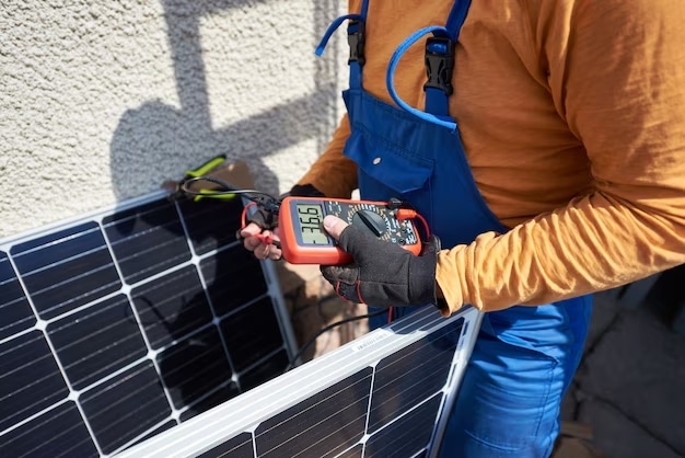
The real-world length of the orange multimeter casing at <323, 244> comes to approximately 17.0 cm.
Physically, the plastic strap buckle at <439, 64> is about 5.8 cm in length.
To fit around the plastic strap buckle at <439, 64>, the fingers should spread 3.1 cm.
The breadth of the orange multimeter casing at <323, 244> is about 8.0 cm.
